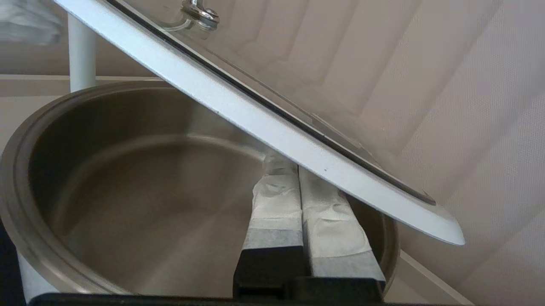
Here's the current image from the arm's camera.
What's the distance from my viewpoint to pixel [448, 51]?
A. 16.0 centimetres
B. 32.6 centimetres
B

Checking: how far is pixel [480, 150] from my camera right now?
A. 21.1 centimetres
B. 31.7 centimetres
B

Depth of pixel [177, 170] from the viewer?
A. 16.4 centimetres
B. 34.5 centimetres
B

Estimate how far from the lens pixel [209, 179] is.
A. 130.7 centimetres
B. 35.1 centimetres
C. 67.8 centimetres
B

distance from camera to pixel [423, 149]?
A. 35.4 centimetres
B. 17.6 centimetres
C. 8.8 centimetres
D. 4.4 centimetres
A

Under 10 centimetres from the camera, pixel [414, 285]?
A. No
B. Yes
A

